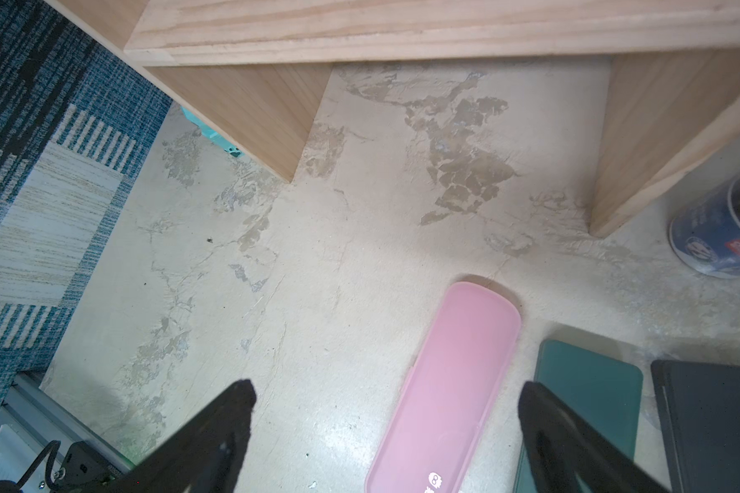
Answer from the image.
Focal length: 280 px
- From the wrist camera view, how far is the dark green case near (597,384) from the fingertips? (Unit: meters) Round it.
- approx. 0.23 m
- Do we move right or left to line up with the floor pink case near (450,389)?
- right
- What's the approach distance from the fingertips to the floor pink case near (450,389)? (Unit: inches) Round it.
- approx. 5 in
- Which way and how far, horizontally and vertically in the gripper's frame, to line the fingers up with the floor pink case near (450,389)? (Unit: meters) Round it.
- right by 0.06 m, down by 0.16 m
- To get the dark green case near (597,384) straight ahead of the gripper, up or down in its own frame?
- down
